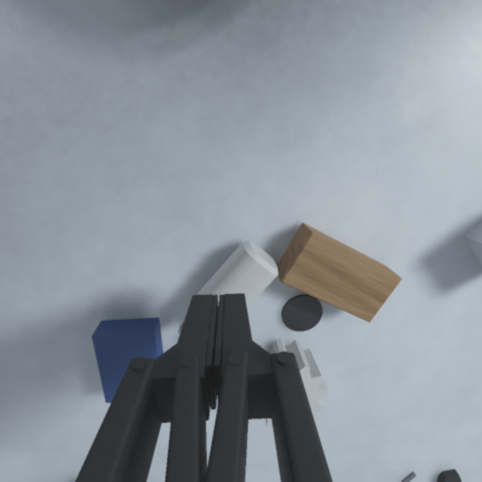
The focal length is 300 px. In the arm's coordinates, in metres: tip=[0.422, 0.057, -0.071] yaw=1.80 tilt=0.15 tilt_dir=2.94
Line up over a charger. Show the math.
Charger: at (243, 274)
Where the gripper would land: (219, 291)
Error right in the picture ≈ 0.012 m
Error up in the picture ≈ 0.009 m
Picture right, in the arm's axes = (cos(yaw), sin(yaw)) = (cos(1.80), sin(1.80)) = (-0.227, 0.974)
Picture up, in the arm's axes = (-sin(yaw), cos(yaw)) = (-0.974, -0.227)
Move = error right × picture right + error up × picture up = 0.012 × (-0.227, 0.974) + 0.009 × (-0.974, -0.227) = (-0.011, 0.010) m
Goal = tip + move = (0.422, 0.057) + (-0.011, 0.010) = (0.411, 0.067) m
Length of the move = √((-0.011)² + 0.010²) = 0.015 m
Lined up before moving (within 0.02 m)? 0.015 < 0.02, so yes
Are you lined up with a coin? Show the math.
Coin: at (302, 312)
Where the gripper would land: (219, 291)
Error right in the picture ≈ 0.048 m
Error up in the picture ≈ -0.030 m
Picture right, in the arm's axes = (cos(yaw), sin(yaw)) = (cos(1.80), sin(1.80)) = (-0.227, 0.974)
Picture up, in the arm's axes = (-sin(yaw), cos(yaw)) = (-0.974, -0.227)
Move = error right × picture right + error up × picture up = 0.048 × (-0.227, 0.974) + (-0.030) × (-0.974, -0.227) = (0.018, 0.054) m
Goal = tip + move = (0.422, 0.057) + (0.018, 0.054) = (0.440, 0.111) m
Length of the move = √(0.018² + 0.054²) = 0.057 m
Lined up (within 0.02 m)? 0.057 ≥ 0.02, so no
